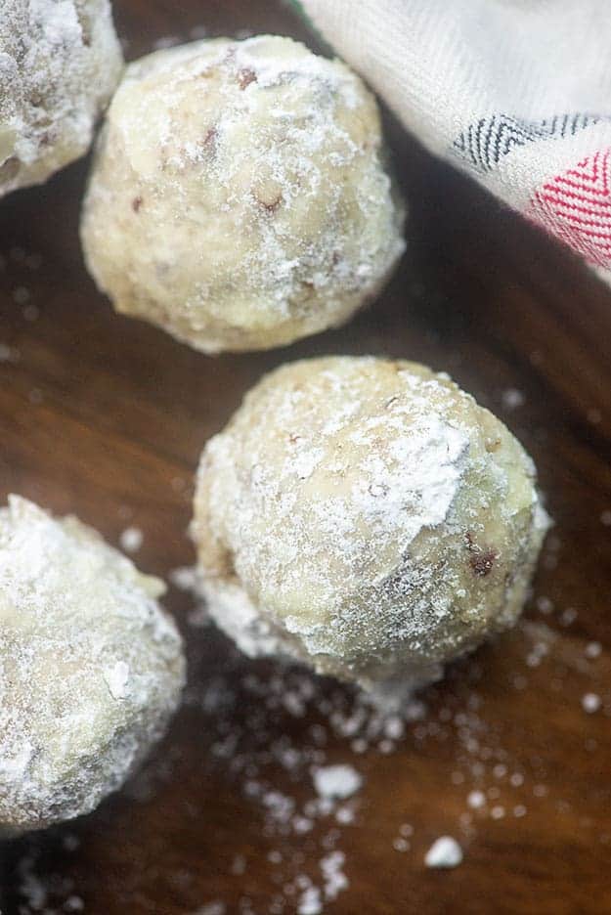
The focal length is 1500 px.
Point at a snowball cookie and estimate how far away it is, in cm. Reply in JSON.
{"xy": [366, 521], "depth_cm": 15.6}
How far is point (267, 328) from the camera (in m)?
0.167
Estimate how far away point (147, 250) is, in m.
0.165
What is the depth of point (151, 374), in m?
0.185
